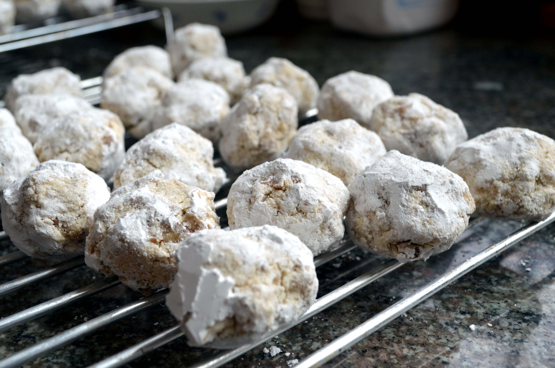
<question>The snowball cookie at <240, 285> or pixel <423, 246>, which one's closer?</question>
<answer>snowball cookie at <240, 285></answer>
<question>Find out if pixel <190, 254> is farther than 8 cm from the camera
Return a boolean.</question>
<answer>true</answer>
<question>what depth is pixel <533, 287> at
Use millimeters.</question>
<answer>224</answer>
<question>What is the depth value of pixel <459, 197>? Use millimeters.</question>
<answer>220</answer>
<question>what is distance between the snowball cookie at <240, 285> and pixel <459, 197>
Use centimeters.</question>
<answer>7.4</answer>
